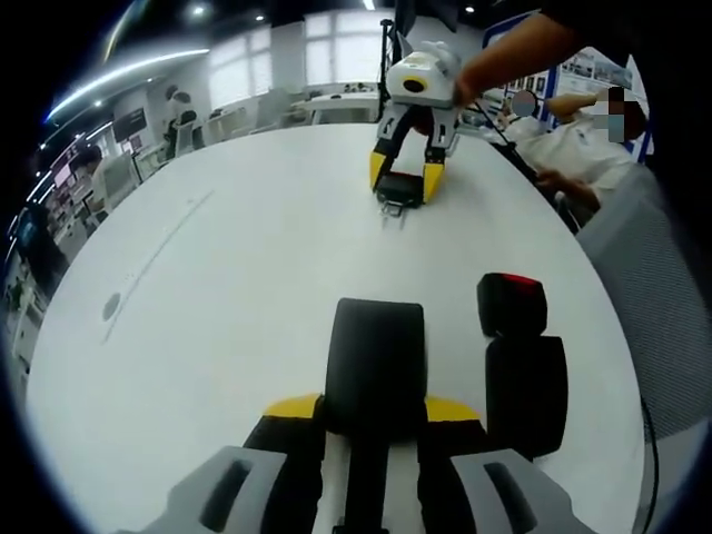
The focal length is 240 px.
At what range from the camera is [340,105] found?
144.9 cm

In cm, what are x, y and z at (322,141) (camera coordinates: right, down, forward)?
(-9.7, -32.5, 44.8)

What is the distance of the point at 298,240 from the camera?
0.21 meters

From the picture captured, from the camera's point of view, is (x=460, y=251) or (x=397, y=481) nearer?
(x=397, y=481)

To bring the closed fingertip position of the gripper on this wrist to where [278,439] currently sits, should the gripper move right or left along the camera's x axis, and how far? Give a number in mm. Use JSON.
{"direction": "left", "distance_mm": 34}

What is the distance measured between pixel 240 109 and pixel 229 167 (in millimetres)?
3091

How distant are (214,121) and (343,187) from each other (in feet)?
11.16

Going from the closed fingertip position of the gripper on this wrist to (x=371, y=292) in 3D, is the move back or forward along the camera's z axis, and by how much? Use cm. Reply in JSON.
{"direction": "forward", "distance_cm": 6.1}

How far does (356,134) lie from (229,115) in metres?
3.06

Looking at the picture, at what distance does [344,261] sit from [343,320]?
85 mm

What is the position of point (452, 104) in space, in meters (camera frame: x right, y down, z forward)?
(0.102, -0.217, 0.203)

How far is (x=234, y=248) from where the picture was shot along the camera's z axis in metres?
0.21

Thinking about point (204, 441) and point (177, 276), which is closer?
point (204, 441)

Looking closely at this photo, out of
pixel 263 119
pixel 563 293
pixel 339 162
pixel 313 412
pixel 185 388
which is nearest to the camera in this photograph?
pixel 313 412

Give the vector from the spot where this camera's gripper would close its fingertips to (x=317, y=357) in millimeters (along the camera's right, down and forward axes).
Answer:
(-33, -15, 26)

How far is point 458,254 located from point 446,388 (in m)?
0.12

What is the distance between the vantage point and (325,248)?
0.676ft

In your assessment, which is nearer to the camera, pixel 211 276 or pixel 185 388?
pixel 185 388

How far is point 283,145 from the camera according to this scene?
44.8cm

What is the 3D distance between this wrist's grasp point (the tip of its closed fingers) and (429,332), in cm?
6.3

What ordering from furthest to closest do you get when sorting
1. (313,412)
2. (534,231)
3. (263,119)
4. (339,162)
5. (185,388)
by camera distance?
(263,119) → (339,162) → (534,231) → (185,388) → (313,412)

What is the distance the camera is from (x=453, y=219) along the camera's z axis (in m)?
0.24

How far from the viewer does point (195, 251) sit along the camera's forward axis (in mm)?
207

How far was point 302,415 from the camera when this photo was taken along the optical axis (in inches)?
3.34

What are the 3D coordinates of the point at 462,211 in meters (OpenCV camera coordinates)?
(0.115, -0.090, 0.255)

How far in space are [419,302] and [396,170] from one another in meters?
0.25

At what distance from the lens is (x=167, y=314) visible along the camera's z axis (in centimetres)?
15.5
